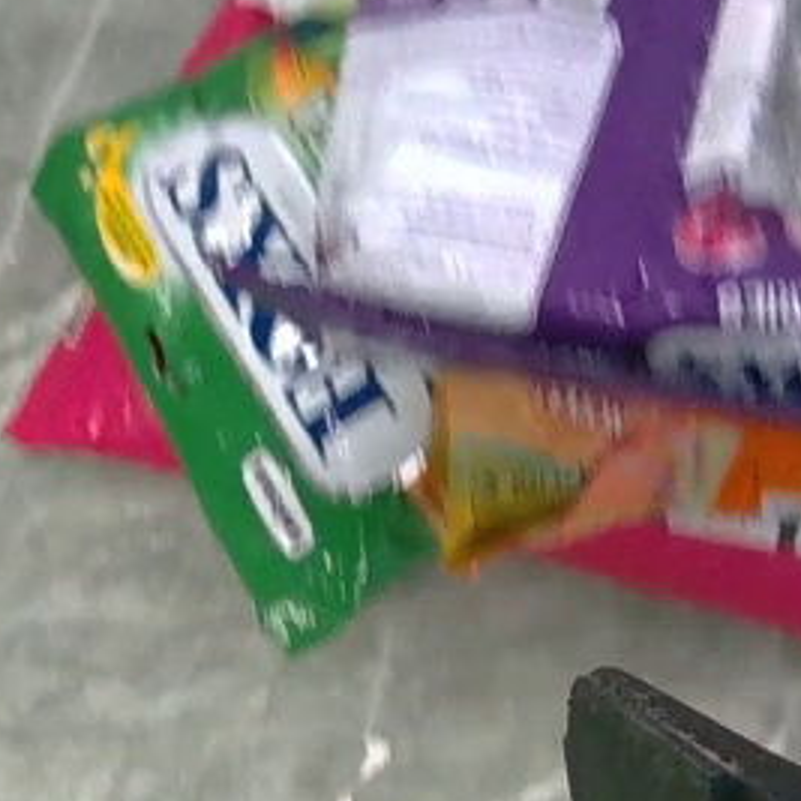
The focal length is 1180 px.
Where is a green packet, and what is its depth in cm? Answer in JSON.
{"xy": [295, 433], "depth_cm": 25.7}
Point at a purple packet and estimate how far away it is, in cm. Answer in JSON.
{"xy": [511, 214], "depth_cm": 19.9}
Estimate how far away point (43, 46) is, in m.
0.349
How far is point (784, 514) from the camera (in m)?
0.255
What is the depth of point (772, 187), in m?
0.186
